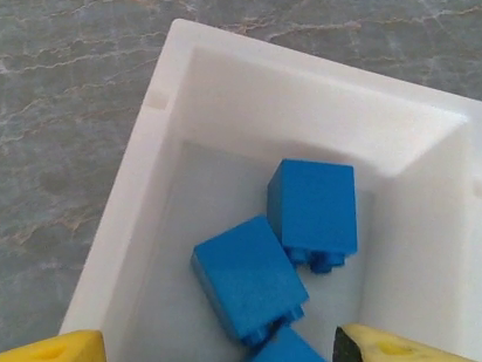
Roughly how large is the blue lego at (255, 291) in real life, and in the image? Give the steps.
Physical size: about 4.2 cm
Edges: (224, 232), (275, 329)
Size in the image = sqrt((275 - 224)^2 + (329 - 232)^2) = 110 px
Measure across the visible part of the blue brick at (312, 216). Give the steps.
Physical size: about 4.7 cm
Edges: (312, 162), (312, 270)
Size in the image = 270 - 162 = 108 px
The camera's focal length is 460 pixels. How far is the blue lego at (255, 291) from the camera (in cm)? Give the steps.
Distance = focal length * physical size / size in the image = 460 * 4.2 / 110 = 17.6 cm
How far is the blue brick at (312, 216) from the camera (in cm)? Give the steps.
Distance = focal length * physical size / size in the image = 460 * 4.7 / 108 = 20.0 cm
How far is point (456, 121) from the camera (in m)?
0.163
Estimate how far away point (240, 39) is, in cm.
16.4
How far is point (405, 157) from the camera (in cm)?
19.2
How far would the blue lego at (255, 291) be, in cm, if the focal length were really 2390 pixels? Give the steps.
Distance = focal length * physical size / size in the image = 2390 * 4.2 / 110 = 91.3 cm
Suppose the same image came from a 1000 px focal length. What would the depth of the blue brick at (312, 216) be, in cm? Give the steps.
Distance = focal length * physical size / size in the image = 1000 * 4.7 / 108 = 43.5 cm
